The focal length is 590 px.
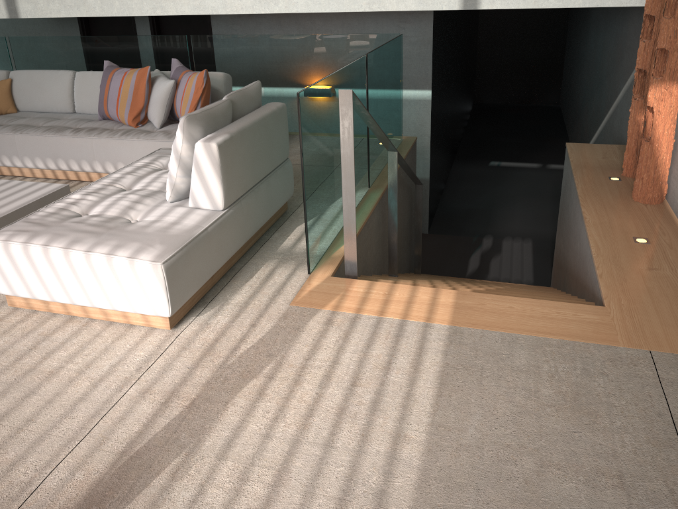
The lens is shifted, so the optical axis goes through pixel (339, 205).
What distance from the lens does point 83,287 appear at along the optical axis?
267cm

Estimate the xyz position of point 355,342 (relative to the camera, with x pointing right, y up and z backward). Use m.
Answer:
(0.07, -0.60, -2.56)

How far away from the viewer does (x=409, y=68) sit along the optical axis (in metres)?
6.49

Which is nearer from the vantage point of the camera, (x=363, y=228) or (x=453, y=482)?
(x=453, y=482)

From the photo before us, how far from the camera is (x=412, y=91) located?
6.57 m

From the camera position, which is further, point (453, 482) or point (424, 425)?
point (424, 425)

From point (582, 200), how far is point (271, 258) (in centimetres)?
217

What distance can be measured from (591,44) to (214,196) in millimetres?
7396

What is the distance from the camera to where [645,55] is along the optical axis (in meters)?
4.05

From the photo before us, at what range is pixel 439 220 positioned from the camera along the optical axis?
7.53 metres

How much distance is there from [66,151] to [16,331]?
2.23 meters

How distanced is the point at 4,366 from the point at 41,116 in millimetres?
3424

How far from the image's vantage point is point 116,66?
16.3ft

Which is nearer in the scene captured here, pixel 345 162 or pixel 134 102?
pixel 345 162

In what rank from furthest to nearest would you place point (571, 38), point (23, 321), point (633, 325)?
point (571, 38)
point (23, 321)
point (633, 325)

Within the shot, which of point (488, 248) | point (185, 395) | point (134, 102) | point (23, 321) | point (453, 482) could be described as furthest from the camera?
point (488, 248)

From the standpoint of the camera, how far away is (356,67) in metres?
3.76

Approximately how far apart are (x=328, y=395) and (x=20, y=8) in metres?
5.29

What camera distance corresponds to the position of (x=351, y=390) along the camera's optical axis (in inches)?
89.3

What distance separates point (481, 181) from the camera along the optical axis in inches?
348

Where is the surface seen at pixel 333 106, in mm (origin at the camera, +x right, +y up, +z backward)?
(-32, 564, -3336)

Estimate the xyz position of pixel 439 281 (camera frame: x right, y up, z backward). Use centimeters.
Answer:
(75, -57, -438)

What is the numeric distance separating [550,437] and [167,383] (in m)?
1.45
